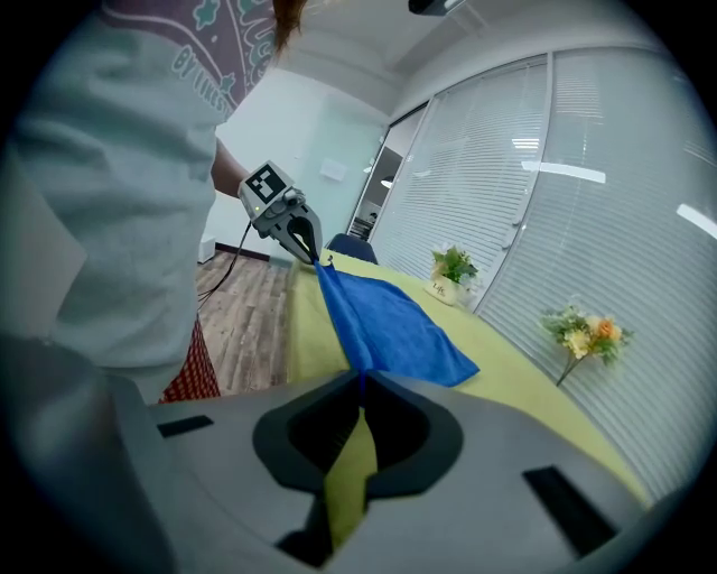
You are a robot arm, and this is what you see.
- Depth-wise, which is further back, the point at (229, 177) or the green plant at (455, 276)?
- The green plant at (455, 276) sits farther back.
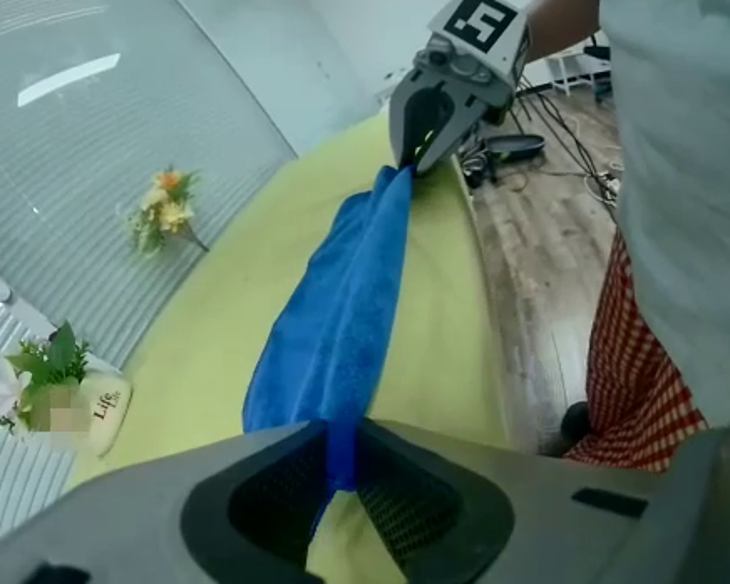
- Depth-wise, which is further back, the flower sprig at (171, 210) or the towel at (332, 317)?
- The flower sprig sits farther back.
